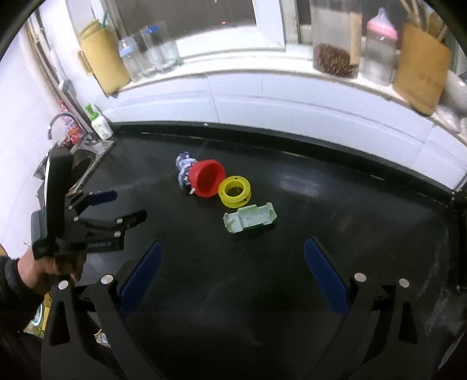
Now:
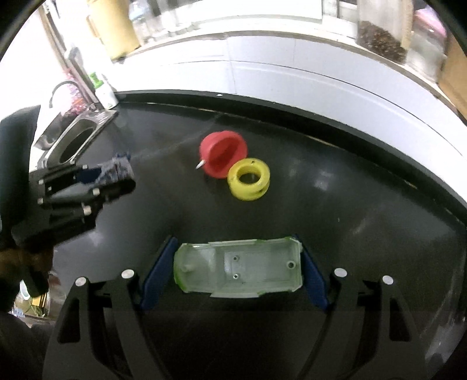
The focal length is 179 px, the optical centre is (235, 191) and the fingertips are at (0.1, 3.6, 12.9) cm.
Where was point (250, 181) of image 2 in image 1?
[236, 193]
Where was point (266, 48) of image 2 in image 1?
[240, 84]
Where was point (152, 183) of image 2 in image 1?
[152, 204]
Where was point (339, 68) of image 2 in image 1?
[300, 93]
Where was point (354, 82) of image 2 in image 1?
[314, 102]
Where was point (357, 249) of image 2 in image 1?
[343, 241]
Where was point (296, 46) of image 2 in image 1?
[263, 79]
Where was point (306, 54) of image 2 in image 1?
[272, 85]
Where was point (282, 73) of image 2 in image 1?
[254, 103]
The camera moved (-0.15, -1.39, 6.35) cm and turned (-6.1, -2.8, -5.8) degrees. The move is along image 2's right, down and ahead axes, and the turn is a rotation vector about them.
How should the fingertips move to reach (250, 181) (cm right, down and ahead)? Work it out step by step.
In image 1: (236, 193)
Lens distortion: small
With the camera's turn undone = (236, 193) rotated by (6.1, 2.8, 5.8) degrees = (246, 174)
Disparity in y = 174 - 181 = -7 px, too small to triangulate
Depth ≈ 25.6 cm
Right of the camera ≈ 2.3 cm
Down from the camera ≈ -1.5 cm
Offset = (right, down, depth) - fingertips = (2.3, -1.5, 25.6) - (0.1, 3.6, 12.9) = (2.2, -5.1, 12.7) cm
Would the fingertips close on that exact spot? no
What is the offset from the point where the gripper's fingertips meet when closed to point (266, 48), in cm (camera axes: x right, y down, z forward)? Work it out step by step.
In image 1: (240, 84)
Lens distortion: too large to triangulate
Depth ≈ 20.1 cm
Right of the camera ≈ 4.8 cm
Down from the camera ≈ -21.3 cm
Offset = (right, down, depth) - fingertips = (4.8, -21.3, 20.1) - (0.1, 3.6, 12.9) = (4.7, -24.9, 7.2) cm
Would the fingertips close on that exact spot? no
